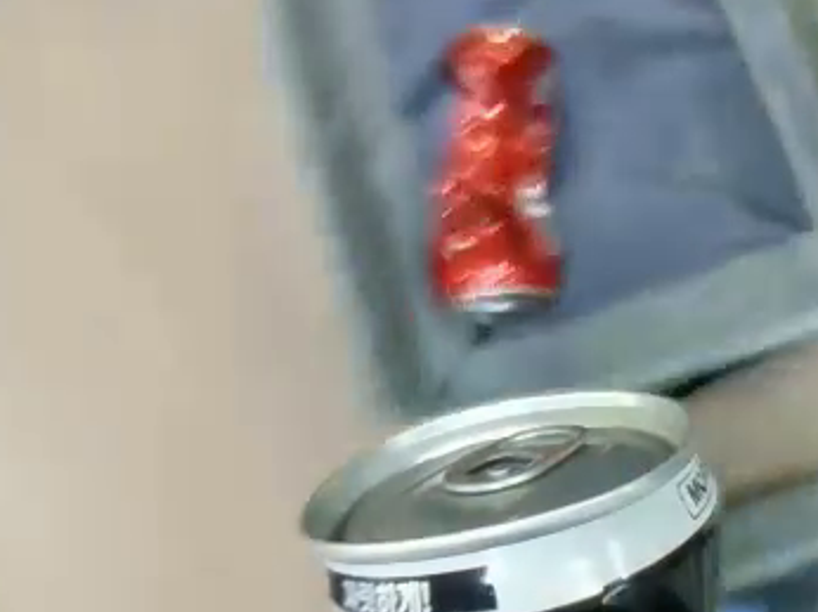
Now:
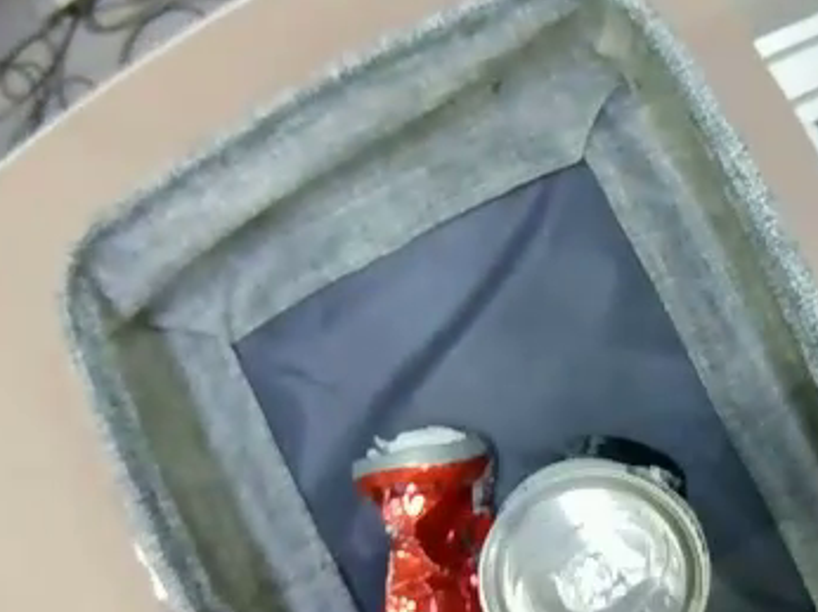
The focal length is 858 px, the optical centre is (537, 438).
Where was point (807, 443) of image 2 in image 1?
[815, 92]
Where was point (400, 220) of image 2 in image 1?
out of view
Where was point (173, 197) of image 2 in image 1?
out of view
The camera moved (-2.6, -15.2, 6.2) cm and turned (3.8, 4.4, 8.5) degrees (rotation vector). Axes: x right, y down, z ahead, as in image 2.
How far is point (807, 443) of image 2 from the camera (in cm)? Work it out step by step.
In image 1: (815, 92)
Lens distortion: too large to triangulate
Depth by eye ≈ 31.5 cm
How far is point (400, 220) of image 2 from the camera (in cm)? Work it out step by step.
In image 1: out of view, so can't triangulate
Depth by eye ≈ 32.4 cm
